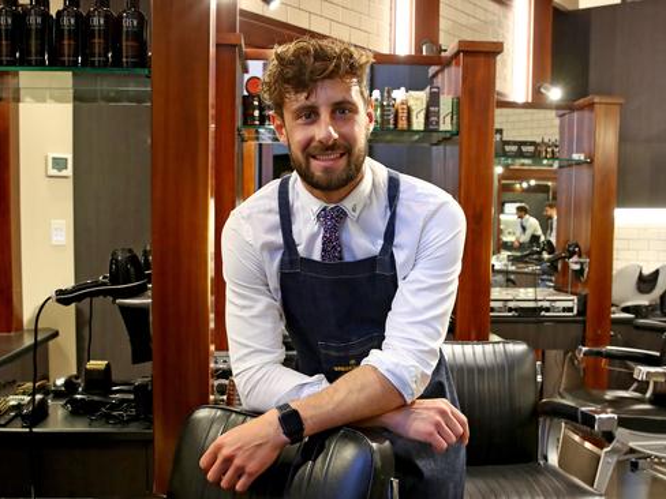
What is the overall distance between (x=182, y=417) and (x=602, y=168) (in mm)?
2999

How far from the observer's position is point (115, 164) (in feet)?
7.90

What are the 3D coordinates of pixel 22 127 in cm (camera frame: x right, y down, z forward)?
(-112, -44, 241)

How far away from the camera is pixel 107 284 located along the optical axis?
6.36 feet

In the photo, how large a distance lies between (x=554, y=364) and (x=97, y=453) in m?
3.38

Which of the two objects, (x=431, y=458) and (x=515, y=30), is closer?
(x=431, y=458)

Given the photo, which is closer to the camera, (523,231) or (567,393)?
(567,393)

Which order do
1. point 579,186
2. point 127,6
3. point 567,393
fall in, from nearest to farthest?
point 127,6 → point 567,393 → point 579,186

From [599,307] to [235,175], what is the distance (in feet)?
7.68

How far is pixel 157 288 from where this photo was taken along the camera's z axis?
181 centimetres

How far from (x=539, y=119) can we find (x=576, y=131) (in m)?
1.08

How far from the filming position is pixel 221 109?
2.62m

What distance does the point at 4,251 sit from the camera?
2.52 metres

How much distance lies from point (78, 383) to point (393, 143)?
5.78 feet

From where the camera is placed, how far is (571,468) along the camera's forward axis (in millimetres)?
2896

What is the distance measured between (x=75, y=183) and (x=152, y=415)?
966 millimetres

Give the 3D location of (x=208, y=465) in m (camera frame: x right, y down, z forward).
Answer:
(-0.23, 0.40, 1.23)

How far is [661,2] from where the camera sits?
16.9 feet

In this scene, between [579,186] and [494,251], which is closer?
[579,186]

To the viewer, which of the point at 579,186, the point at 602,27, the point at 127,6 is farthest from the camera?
the point at 602,27

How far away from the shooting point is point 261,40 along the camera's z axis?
14.7 feet

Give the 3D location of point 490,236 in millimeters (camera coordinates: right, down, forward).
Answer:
(658, -54, 2768)

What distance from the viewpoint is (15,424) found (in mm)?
1963
